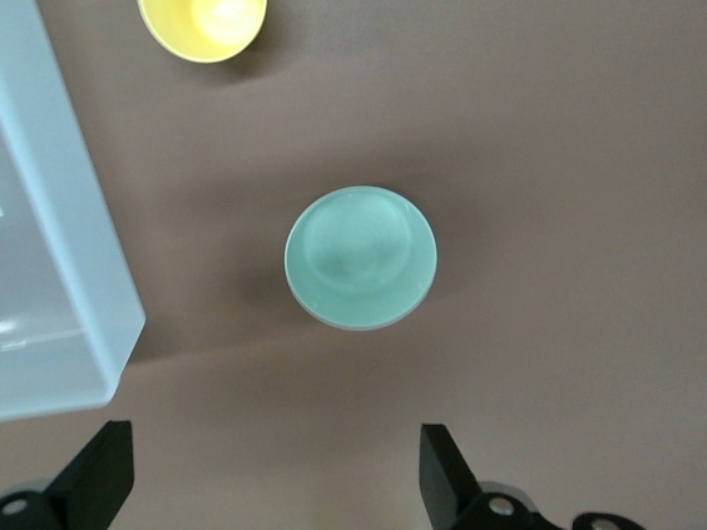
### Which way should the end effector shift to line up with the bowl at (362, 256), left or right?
right

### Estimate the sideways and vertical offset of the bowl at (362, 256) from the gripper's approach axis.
Right by 5.7cm, up by 3.1cm.

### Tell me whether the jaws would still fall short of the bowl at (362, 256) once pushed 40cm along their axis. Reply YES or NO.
NO.

